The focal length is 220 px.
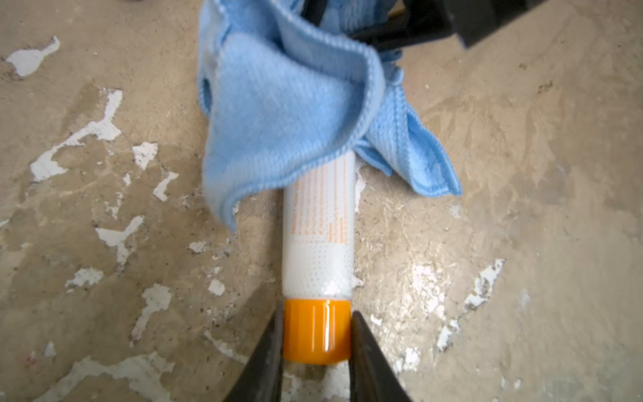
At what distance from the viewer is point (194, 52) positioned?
14.9 cm

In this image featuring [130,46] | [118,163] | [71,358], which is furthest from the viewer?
[130,46]

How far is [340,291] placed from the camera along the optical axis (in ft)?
0.291

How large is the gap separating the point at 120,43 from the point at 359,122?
17.4 cm

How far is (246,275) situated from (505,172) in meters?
0.167

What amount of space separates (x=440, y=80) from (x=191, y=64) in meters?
0.170

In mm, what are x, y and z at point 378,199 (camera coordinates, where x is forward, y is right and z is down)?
(131, 34, 1)

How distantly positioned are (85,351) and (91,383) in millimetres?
13

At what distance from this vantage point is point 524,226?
13.4cm

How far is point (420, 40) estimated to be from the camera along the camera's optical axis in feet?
0.288

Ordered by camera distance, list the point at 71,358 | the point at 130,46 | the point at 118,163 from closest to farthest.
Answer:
the point at 71,358
the point at 118,163
the point at 130,46

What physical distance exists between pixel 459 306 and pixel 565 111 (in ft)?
0.515

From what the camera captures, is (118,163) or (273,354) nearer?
(273,354)

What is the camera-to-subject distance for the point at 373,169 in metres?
0.136

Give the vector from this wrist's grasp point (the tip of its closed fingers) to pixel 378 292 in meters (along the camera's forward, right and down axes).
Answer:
(0.021, 0.030, -0.004)

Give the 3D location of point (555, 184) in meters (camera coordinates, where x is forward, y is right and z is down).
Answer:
(0.144, 0.151, -0.008)

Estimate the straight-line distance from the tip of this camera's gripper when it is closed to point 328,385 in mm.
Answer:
32

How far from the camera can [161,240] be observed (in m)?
0.115

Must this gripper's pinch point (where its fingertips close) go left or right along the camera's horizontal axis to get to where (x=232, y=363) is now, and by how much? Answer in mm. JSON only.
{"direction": "left", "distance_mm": 40}

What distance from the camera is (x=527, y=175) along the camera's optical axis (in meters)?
0.144

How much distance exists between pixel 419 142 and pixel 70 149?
19.7 centimetres

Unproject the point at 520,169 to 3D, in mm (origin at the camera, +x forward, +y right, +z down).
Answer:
(144, 130, -17)

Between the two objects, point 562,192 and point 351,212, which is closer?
point 351,212

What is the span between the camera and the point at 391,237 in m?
0.125

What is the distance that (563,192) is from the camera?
0.467 feet

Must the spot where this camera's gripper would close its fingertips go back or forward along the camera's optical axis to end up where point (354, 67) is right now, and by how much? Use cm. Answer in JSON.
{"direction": "back", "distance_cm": 2.1}

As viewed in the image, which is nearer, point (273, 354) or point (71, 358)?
point (273, 354)
